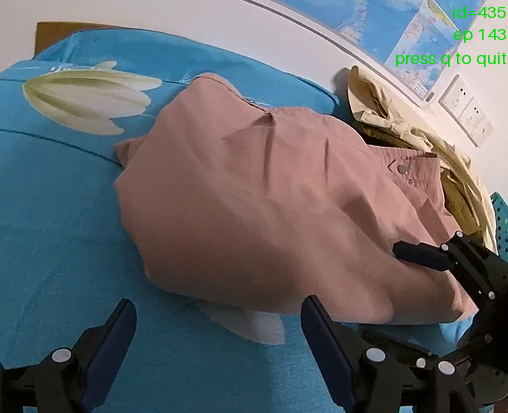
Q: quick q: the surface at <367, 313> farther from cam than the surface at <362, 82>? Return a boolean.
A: False
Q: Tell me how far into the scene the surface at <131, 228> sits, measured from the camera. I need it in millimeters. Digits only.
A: 116
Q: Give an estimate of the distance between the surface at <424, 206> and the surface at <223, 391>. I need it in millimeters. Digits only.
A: 337
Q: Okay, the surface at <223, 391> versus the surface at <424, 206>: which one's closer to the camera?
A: surface at <223, 391>
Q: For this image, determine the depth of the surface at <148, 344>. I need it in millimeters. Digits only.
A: 118
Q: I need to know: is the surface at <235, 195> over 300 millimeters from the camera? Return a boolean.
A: False
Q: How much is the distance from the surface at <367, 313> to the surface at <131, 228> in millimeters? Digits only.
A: 155
